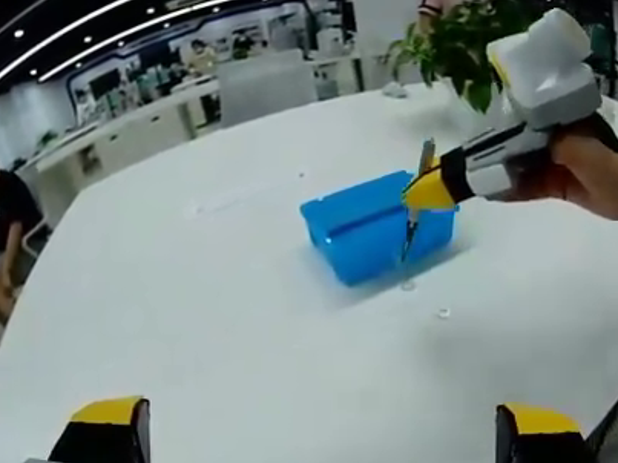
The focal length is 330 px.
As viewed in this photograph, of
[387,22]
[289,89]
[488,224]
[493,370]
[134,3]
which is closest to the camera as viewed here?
[493,370]

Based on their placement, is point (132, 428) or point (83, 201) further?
point (83, 201)

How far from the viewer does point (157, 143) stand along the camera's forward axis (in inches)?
90.90

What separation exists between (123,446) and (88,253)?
63.5cm

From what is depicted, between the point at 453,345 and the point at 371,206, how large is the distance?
0.767 feet

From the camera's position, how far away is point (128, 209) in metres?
0.683

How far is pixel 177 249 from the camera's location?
1.622 feet

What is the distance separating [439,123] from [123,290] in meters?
0.777

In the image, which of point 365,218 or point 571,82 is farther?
point 365,218

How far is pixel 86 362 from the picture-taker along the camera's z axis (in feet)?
1.069

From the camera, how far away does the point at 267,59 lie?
141.4 centimetres

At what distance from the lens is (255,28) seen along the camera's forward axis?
4.406m

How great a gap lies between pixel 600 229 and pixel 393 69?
0.549 metres

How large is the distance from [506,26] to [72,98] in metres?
5.883

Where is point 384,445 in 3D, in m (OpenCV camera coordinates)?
(0.057, 0.166, 0.207)

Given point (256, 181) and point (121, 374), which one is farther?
point (256, 181)

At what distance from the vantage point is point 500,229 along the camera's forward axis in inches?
15.06

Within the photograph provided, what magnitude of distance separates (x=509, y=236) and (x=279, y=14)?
5.398 metres

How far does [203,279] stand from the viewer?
0.417 metres

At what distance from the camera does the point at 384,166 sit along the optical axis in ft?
1.925

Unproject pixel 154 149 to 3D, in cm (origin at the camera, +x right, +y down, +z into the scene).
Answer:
(-123.7, -66.0, 232.1)

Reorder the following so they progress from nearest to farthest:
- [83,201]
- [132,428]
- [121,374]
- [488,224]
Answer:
1. [132,428]
2. [121,374]
3. [488,224]
4. [83,201]

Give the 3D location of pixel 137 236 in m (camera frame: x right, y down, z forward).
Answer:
(-0.330, 0.007, 0.561)
